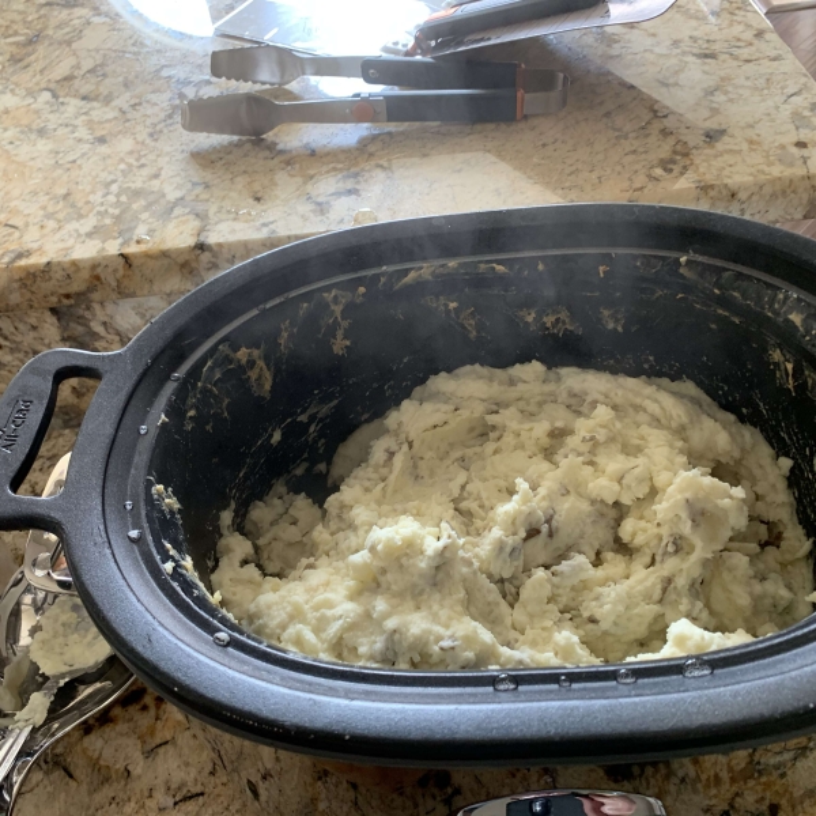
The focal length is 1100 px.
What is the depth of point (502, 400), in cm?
62.3
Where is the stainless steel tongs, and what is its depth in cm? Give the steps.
Position in the image: (380, 105)
Endpoints: (184, 102), (567, 89)
Size in the image = √((567 - 184)² + (102 - 89)²) = 383 px
Real size ≈ 26.0 cm
Distance from the camera = focal length · real size / size in the image = 1100 · 26.0 / 383 = 74.7 cm
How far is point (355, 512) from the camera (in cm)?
58.7
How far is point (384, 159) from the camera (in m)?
0.75
